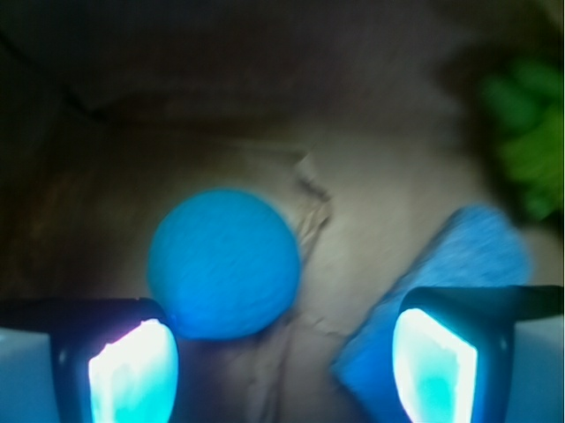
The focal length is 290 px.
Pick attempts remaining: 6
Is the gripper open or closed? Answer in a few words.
The gripper is open.
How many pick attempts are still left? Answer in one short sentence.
There are 6 pick attempts left.
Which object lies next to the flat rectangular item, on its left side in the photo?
A round blue ball lies to the left of the flat rectangular item.
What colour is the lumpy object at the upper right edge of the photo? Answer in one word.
Green
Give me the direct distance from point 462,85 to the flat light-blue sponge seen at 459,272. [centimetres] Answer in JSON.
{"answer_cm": 6.1}
